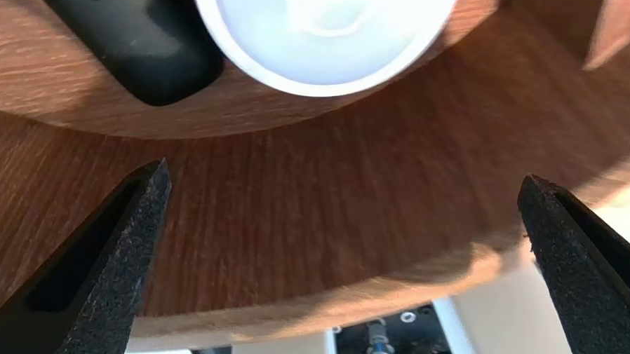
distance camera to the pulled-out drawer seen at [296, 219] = 0.177 metres
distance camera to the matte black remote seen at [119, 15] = 0.165 metres
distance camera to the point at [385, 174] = 0.176 metres
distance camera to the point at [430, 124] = 0.180 metres
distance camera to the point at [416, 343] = 0.330 metres
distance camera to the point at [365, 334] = 0.315 metres
